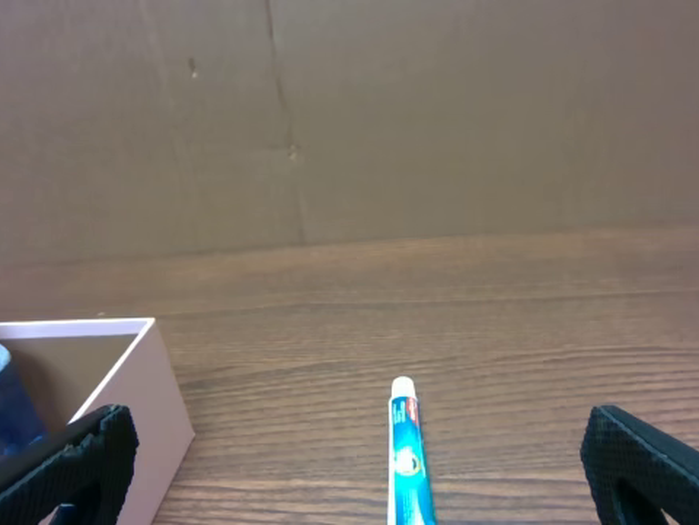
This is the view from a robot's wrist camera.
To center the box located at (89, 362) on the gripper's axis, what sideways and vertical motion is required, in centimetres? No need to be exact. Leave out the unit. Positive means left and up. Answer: 18, -13
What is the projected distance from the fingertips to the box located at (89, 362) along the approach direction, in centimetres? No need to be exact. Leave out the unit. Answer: 19
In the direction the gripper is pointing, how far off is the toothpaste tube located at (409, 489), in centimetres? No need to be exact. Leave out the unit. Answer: 12
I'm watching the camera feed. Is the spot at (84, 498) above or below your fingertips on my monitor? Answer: below
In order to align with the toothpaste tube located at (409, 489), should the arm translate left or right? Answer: right
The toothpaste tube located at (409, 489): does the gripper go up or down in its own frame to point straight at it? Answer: down
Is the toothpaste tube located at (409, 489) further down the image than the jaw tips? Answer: yes
